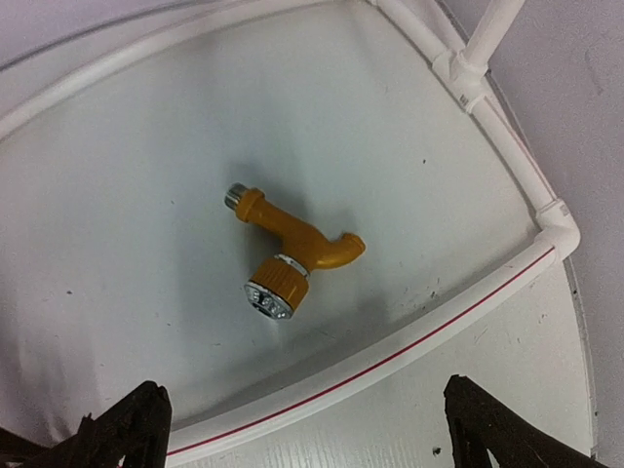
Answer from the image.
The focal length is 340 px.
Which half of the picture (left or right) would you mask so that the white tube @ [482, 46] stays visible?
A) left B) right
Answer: A
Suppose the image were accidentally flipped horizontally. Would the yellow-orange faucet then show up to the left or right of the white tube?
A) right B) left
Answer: A
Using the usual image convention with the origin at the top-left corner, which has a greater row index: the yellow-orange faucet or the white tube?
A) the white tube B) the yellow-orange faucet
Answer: B
